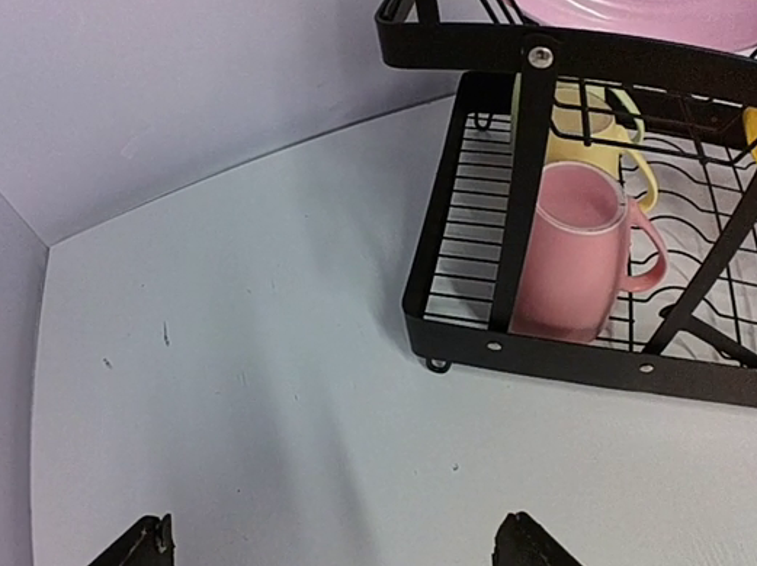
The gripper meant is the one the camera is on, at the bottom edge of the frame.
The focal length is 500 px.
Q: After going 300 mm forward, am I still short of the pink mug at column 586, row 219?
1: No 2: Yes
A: 1
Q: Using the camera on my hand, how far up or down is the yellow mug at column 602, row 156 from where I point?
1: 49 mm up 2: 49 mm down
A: 1
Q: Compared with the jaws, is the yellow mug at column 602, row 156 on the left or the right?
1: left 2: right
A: 2
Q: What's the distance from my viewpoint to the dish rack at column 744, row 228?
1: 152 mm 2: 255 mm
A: 1
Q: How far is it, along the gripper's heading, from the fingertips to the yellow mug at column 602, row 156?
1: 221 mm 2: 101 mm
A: 1
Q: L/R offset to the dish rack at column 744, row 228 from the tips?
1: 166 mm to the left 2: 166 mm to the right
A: 2
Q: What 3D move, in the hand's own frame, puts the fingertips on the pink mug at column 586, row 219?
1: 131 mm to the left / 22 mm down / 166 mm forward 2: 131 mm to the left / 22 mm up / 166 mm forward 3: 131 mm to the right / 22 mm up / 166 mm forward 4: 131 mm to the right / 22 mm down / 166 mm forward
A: 3
